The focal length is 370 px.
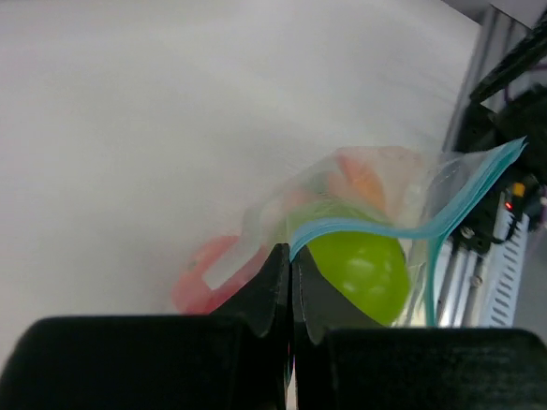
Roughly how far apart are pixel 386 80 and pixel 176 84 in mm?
252

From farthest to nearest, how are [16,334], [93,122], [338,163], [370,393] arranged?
1. [338,163]
2. [93,122]
3. [16,334]
4. [370,393]

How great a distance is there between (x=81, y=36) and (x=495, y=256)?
0.495 metres

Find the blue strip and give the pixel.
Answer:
[377,230]

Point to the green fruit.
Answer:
(363, 268)

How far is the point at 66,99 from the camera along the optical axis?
346 mm

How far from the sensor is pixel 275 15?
0.443m

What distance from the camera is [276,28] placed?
0.436 meters

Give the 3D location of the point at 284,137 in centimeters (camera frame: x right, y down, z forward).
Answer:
(1.2, -7.2, 38.7)

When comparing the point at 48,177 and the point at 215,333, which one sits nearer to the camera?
the point at 215,333

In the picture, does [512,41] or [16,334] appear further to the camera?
[512,41]

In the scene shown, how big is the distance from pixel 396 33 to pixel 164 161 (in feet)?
1.169

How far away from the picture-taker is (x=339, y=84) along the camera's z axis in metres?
0.429

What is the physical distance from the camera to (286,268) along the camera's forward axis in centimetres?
11.4

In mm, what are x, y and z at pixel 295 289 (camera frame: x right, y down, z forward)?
(6, 22, 96)

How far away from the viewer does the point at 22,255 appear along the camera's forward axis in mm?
295

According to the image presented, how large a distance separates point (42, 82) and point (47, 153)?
74 mm

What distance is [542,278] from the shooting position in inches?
15.78

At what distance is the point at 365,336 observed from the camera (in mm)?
33
